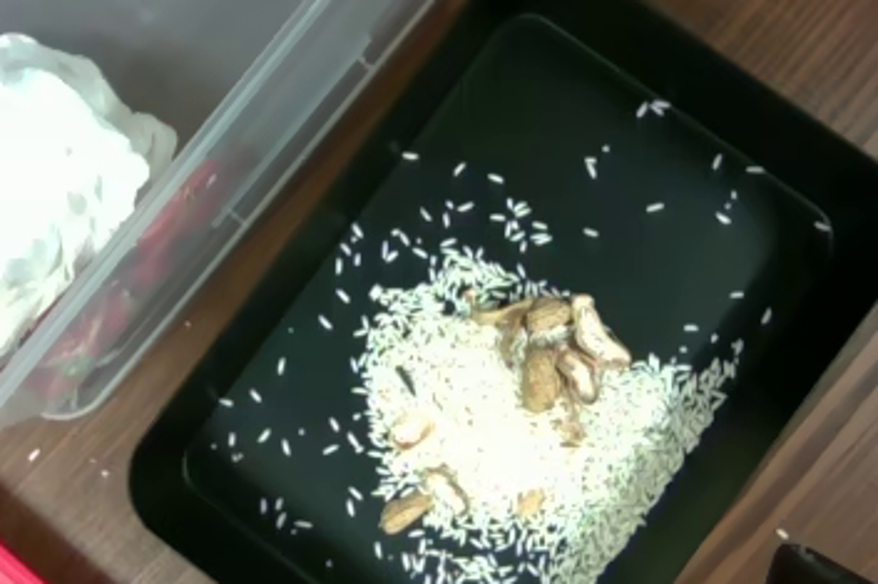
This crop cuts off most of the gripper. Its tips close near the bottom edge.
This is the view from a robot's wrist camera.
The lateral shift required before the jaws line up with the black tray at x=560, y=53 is 8 cm right.
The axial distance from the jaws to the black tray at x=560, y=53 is 28 cm.
